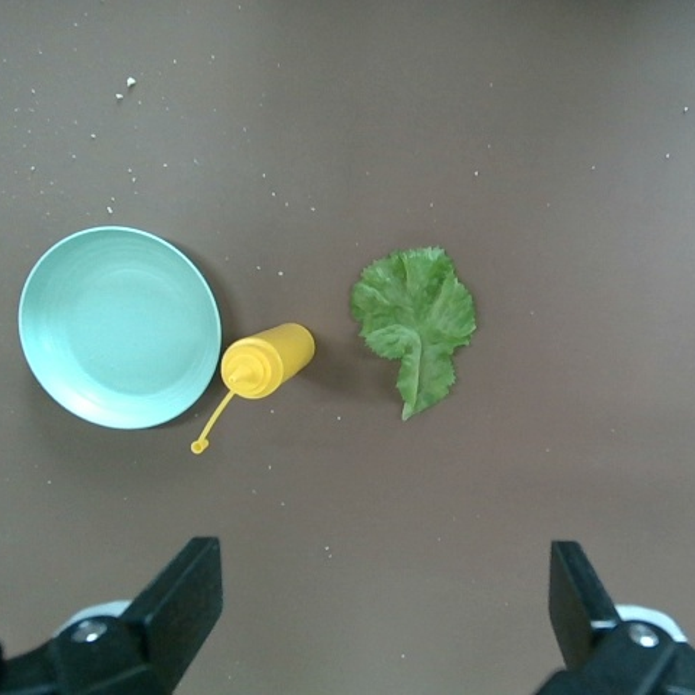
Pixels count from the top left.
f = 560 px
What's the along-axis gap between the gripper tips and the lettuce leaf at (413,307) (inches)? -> Still 15.7 in.
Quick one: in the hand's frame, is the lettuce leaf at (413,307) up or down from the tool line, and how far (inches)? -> Shift 2.2 in up.
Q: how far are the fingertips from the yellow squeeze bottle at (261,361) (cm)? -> I'd put it at 28.3 cm.
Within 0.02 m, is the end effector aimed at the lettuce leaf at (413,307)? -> no
